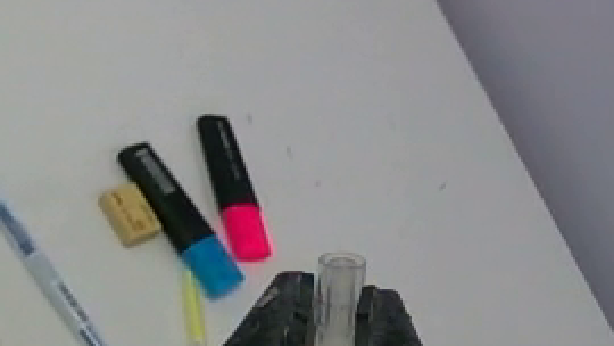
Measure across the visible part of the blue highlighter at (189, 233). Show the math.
Real size ≈ 10.5 cm
Endpoints: (131, 147), (229, 291)
Size in pixels = √((229 - 131)² + (291 - 147)²) = 174 px
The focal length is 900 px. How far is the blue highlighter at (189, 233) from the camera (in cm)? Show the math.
Distance from the camera = focal length · real size / size in pixels = 900 · 10.5 / 174 = 54.3 cm
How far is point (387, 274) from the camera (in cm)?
63.1
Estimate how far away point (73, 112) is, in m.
0.536
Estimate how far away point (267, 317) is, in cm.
12.5
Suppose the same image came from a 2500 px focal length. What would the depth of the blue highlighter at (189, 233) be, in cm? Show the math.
Distance from the camera = focal length · real size / size in pixels = 2500 · 10.5 / 174 = 150.9 cm
